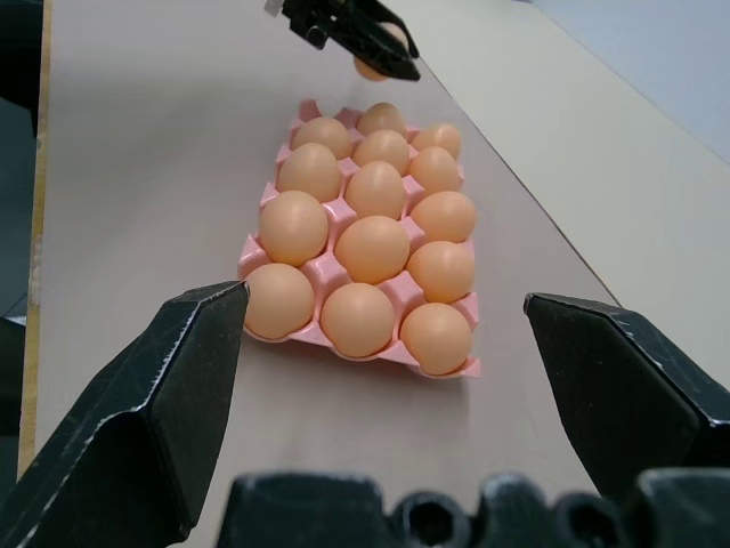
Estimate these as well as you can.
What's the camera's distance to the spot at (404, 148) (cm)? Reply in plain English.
The spot at (404, 148) appears at a camera distance of 31.7 cm.
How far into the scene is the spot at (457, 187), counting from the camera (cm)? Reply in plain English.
Relative to the camera, the spot at (457, 187) sits at a depth of 32.7 cm.
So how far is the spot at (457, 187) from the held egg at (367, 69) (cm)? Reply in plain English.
The Euclidean distance from the spot at (457, 187) to the held egg at (367, 69) measures 12.0 cm.
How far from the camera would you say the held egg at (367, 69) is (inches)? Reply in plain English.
The distance from the camera to the held egg at (367, 69) is 13.8 in.
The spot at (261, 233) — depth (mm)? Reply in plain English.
From the lens, the spot at (261, 233) is about 244 mm away.
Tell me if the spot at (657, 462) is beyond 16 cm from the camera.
Nope
